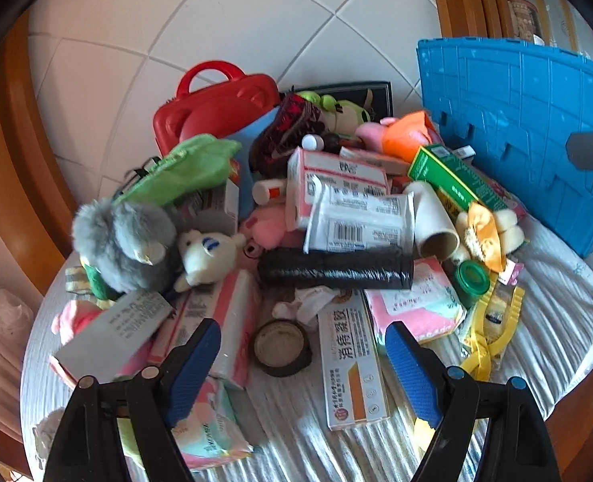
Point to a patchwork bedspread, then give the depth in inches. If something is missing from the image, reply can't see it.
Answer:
can't see it
